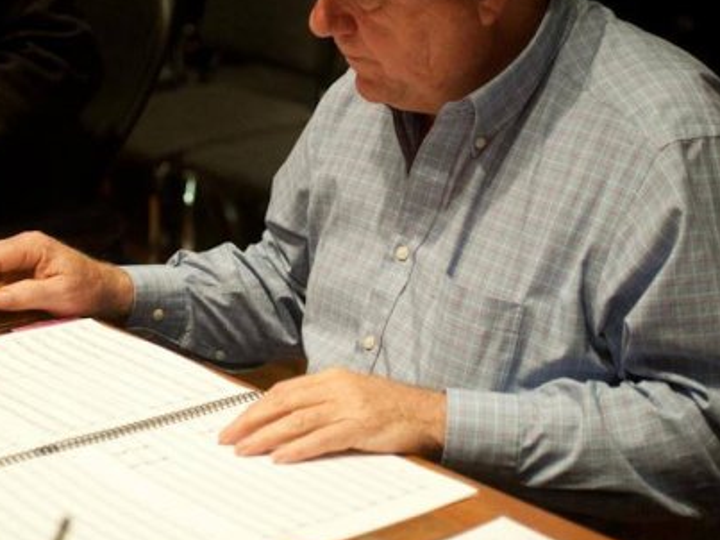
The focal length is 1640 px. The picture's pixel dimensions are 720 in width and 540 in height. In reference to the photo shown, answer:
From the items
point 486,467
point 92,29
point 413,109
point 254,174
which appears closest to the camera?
point 486,467

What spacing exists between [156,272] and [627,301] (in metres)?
0.58

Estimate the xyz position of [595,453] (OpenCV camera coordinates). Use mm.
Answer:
(208, 162, 1466)

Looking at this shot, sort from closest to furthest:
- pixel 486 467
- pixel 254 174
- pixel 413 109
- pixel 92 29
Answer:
pixel 486 467
pixel 413 109
pixel 92 29
pixel 254 174

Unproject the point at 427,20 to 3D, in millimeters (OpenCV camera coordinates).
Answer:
(68, -248, 1626)

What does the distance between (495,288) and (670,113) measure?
0.24m

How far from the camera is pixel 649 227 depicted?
4.89ft

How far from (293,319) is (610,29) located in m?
0.52

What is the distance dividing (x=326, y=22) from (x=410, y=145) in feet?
0.61

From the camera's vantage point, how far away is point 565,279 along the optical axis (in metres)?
1.57

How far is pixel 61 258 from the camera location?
1.78 m

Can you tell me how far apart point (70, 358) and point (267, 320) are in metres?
0.35

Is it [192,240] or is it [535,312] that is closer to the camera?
[535,312]

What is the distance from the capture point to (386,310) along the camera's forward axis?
5.62 feet

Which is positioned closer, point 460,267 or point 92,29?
point 460,267

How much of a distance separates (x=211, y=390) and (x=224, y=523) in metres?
0.28

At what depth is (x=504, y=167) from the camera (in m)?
1.65

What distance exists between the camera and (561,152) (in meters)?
1.60

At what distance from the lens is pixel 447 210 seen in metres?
1.69

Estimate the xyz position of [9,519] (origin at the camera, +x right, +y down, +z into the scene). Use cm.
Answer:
(-27, 19, 126)

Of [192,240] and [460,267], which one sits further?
[192,240]

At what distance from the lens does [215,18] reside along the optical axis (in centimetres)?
362

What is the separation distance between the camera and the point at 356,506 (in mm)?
1299
